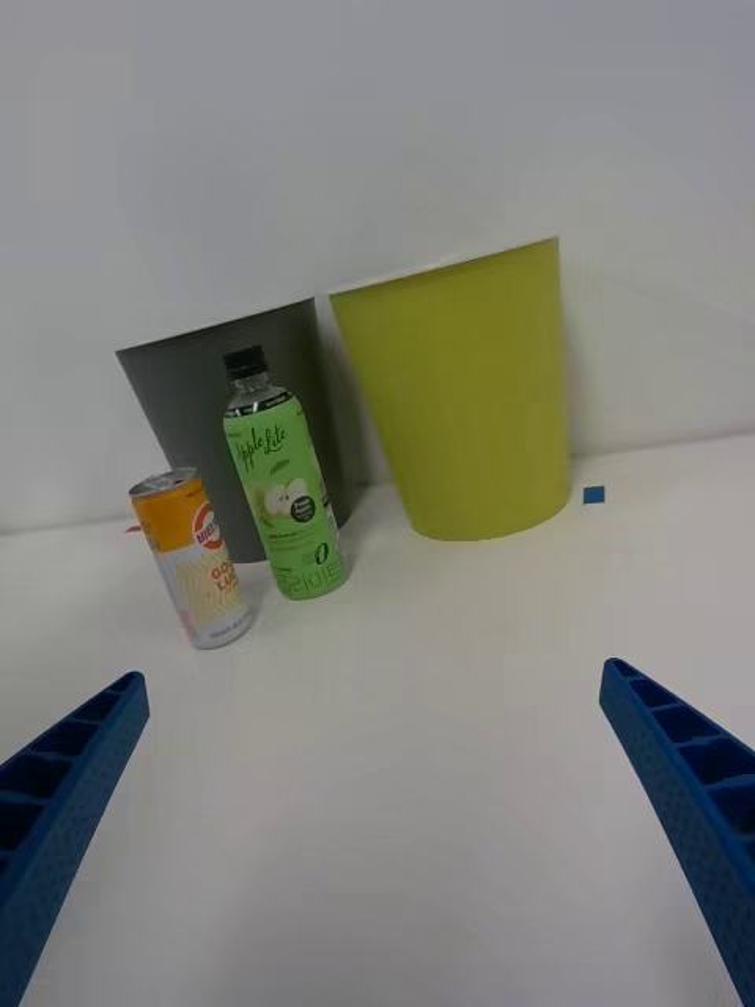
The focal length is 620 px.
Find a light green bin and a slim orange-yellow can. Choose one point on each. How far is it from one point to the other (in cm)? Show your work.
Light green bin: at (463, 390), depth ≈ 47.9 cm
Slim orange-yellow can: at (192, 554), depth ≈ 44.8 cm
Offset in the image plane ≈ 23.6 cm
Depth offset = 47.9 - 44.8 = 3.1 cm
Total distance = √(offset in the image plane² + depth offset²) = √(23.6² + 3.1²) = 23.8 cm
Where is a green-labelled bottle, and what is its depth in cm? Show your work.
Pixel: (283, 475)
Edge pixels: (249, 376), (317, 597)
Size in pixels = √((317 - 249)² + (597 - 376)²) = 231 px
True size ≈ 18.6 cm
Depth = focal length × true size / size in pixels = 620 × 18.6 / 231 = 49.9 cm
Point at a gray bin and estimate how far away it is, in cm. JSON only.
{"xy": [180, 390], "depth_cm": 52.8}
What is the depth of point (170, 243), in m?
0.65
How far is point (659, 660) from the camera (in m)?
0.34
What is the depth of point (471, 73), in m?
0.53
